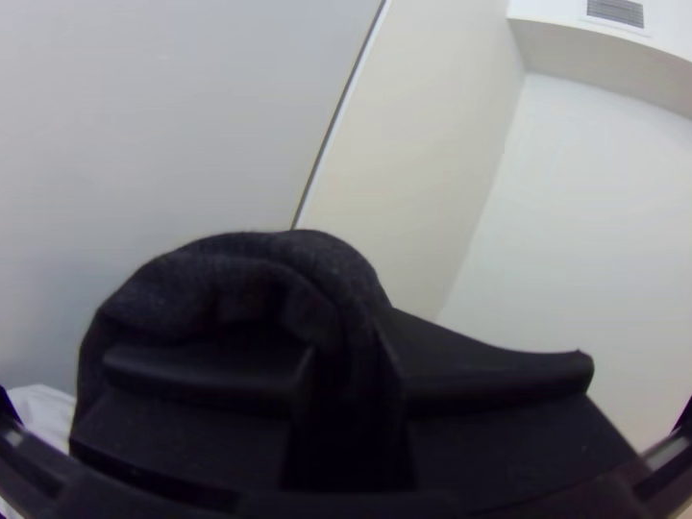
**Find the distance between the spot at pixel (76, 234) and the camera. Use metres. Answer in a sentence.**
The distance between the lens and the spot at pixel (76, 234) is 0.324 m.

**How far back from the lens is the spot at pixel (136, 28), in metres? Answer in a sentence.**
The spot at pixel (136, 28) has a depth from the camera of 0.266 m.

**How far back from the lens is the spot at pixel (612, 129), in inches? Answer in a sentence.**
The spot at pixel (612, 129) lies at roughly 35.6 in from the camera.

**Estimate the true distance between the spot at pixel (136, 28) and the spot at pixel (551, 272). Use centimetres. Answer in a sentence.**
The spot at pixel (136, 28) and the spot at pixel (551, 272) sit about 138.1 cm from each other.

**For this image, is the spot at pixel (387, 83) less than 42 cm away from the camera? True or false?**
False

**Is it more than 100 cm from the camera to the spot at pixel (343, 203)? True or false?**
False

